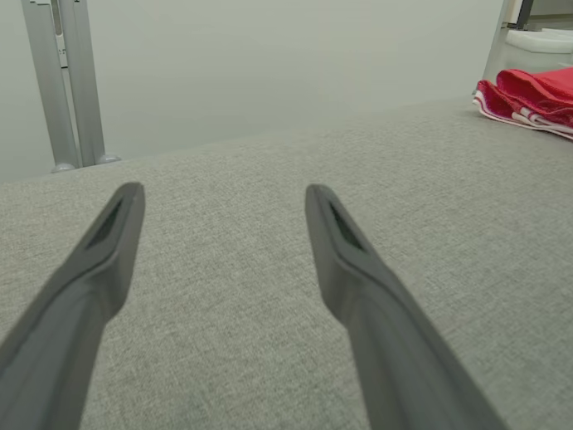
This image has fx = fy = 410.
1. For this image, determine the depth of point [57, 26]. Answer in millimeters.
475
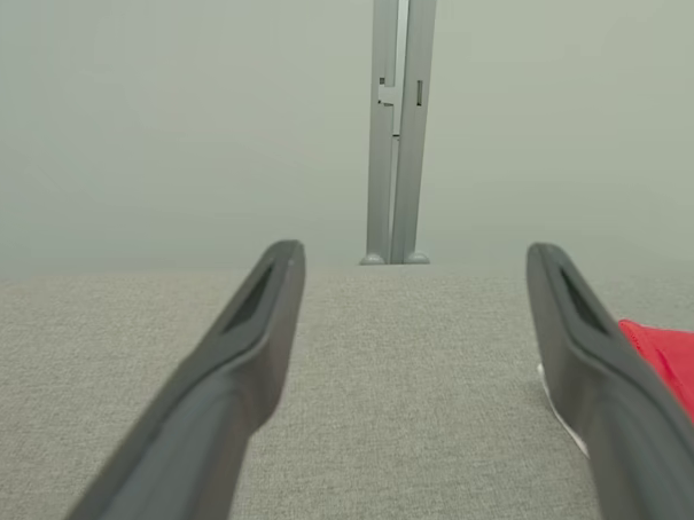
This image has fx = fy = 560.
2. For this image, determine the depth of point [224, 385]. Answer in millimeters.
75
